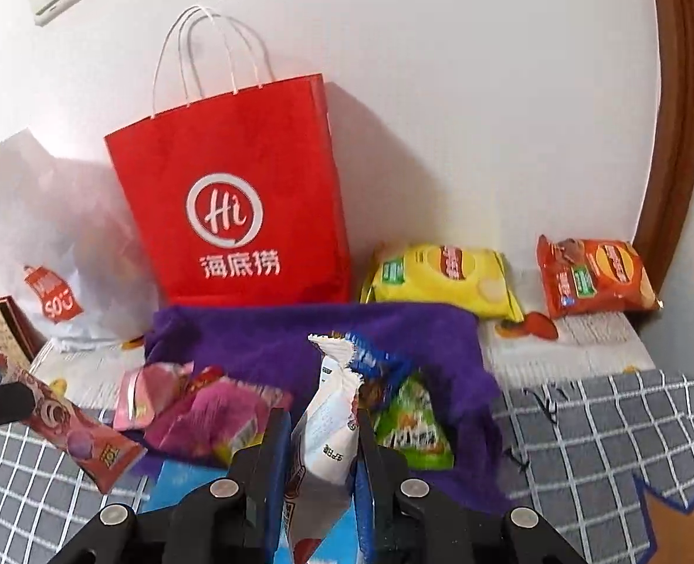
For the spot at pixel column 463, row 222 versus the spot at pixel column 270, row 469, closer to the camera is the spot at pixel column 270, row 469.
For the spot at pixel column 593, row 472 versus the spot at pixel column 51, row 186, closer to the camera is the spot at pixel column 593, row 472.
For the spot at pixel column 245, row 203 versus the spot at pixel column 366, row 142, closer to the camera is the spot at pixel column 245, row 203.
